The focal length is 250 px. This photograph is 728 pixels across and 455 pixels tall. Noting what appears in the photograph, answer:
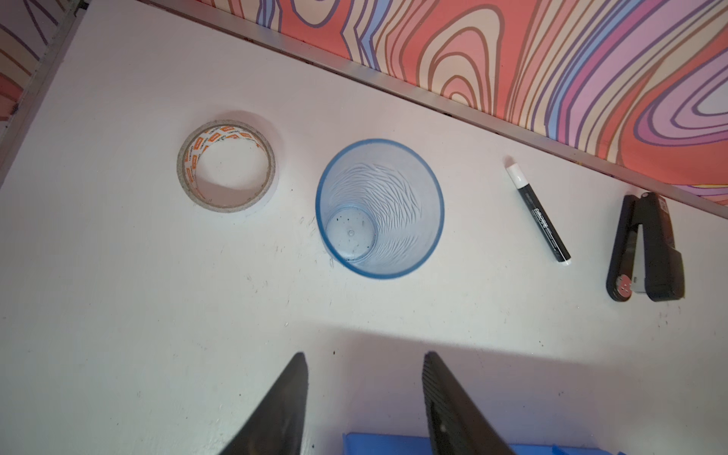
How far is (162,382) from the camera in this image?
23.6 centimetres

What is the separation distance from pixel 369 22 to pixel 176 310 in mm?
352

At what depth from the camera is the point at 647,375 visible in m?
0.35

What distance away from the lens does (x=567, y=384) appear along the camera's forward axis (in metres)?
0.32

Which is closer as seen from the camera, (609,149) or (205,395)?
(205,395)

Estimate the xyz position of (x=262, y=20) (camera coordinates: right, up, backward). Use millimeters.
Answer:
(-131, 237, -319)

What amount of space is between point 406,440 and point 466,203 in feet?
0.85

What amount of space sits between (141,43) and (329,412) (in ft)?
1.37

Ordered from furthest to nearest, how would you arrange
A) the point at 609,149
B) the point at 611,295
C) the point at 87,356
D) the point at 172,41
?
the point at 609,149 → the point at 611,295 → the point at 172,41 → the point at 87,356

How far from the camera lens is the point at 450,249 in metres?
0.32

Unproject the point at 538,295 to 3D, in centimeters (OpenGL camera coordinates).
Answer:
(22.4, -8.9, -33.3)

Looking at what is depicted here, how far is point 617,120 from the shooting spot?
0.35m

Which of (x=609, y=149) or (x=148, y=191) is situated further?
(x=609, y=149)

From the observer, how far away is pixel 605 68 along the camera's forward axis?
286 mm

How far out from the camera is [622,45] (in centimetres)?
26.1

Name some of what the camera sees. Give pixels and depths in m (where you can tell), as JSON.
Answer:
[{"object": "bluish tumbler", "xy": [380, 209]}, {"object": "tape roll", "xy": [226, 169], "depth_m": 0.275}]

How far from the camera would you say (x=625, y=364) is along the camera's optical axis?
0.35 meters
